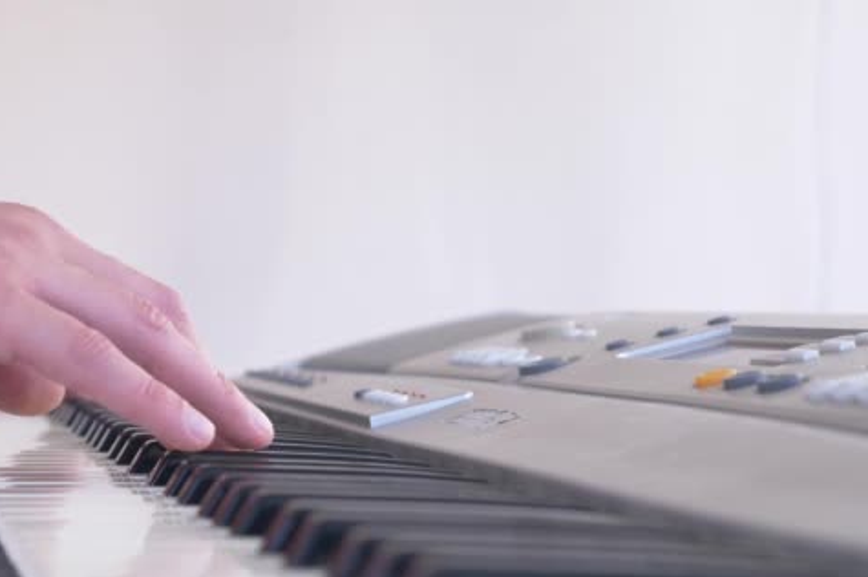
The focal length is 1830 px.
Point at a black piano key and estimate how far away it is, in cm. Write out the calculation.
Location: (529, 543)
Opposite edges: (335, 554), (766, 561)
Apparent size = √((766 − 335)² + (561 − 554)²) = 431 px
True size ≈ 8.5 cm
Distance from the camera = focal length × true size ÷ apparent size = 1830 × 8.5 ÷ 431 = 36.1 cm
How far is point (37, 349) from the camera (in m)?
0.515
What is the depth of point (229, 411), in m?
0.514
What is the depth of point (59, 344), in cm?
51.1
